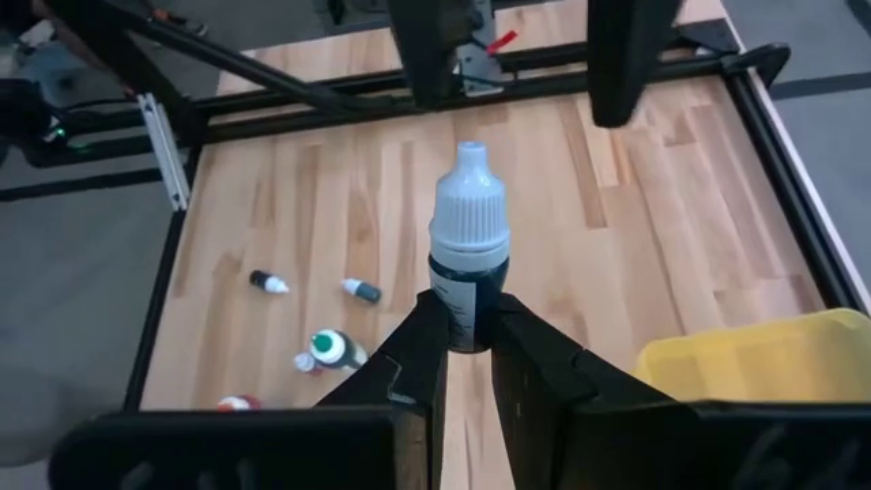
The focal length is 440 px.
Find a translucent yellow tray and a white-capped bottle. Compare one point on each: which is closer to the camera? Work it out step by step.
Translucent yellow tray: pixel (794, 360), depth ≈ 41.3 cm
White-capped bottle: pixel (470, 236), depth ≈ 9.0 cm
Depths: 9.0 < 41.3
Answer: white-capped bottle
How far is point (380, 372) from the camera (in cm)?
6.8
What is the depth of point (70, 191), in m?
1.833
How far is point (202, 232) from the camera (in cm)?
58.7
